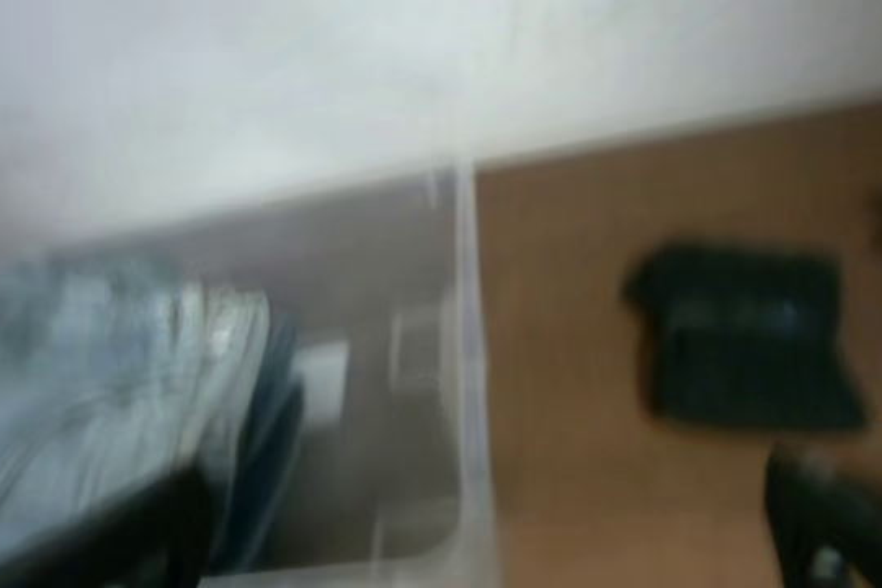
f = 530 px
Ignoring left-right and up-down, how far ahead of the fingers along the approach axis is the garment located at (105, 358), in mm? 229 mm
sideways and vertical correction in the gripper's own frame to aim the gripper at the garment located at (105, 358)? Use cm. 24.4 cm to the left and 11.6 cm down
